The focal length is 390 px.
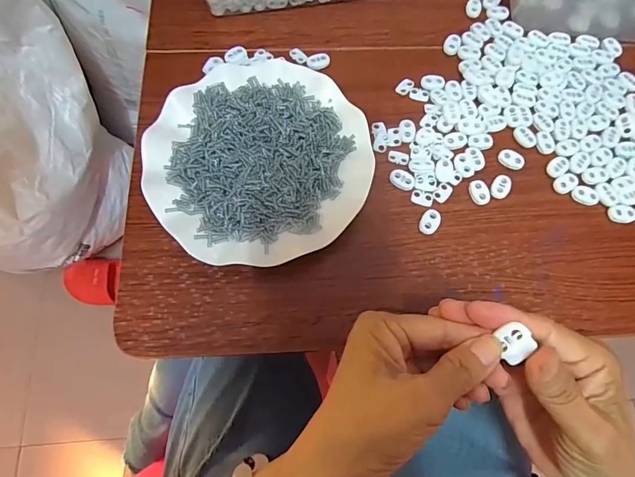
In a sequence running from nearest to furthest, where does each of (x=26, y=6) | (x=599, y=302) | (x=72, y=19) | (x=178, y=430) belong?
(x=599, y=302) → (x=178, y=430) → (x=26, y=6) → (x=72, y=19)

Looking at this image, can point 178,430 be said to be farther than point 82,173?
No

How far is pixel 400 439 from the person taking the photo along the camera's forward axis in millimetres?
186

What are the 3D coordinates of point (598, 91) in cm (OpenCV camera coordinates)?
(27.0, -14.1, 37.7)

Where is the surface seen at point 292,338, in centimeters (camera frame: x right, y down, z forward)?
(-1.9, 7.7, 30.4)

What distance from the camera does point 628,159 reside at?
1.159 feet

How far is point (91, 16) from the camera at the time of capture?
625 millimetres

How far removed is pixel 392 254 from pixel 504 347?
0.417 ft

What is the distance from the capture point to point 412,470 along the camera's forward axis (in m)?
0.386

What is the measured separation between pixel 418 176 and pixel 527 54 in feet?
0.592

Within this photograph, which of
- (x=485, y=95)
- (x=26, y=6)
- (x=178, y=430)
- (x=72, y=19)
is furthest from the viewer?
(x=72, y=19)

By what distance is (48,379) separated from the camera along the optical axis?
2.653 feet

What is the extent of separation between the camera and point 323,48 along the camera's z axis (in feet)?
1.289

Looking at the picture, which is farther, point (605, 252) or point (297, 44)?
point (297, 44)

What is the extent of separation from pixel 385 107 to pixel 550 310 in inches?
8.95

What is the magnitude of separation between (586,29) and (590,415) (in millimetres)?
384

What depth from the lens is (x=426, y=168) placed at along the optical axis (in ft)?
1.136

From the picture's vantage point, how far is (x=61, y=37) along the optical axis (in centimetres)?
60.4

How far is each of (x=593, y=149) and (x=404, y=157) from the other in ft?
0.564

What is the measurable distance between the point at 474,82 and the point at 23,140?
619 millimetres

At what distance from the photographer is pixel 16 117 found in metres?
0.585

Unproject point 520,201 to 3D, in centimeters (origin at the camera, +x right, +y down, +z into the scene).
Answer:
(17.7, -3.2, 34.3)

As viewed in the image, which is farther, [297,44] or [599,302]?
[297,44]
